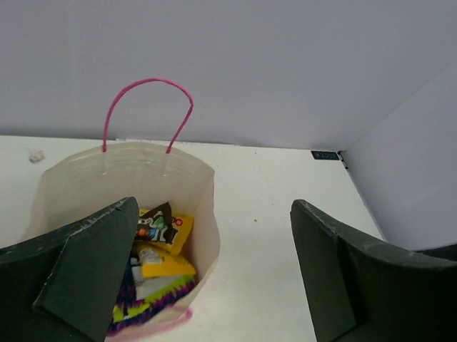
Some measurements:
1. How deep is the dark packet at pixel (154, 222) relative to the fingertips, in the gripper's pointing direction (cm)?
roughly 11.5 cm
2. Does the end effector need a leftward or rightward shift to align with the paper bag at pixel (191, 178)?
left
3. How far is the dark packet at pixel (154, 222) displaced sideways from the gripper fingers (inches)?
3.6 in left
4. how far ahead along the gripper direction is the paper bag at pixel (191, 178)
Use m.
roughly 0.134 m
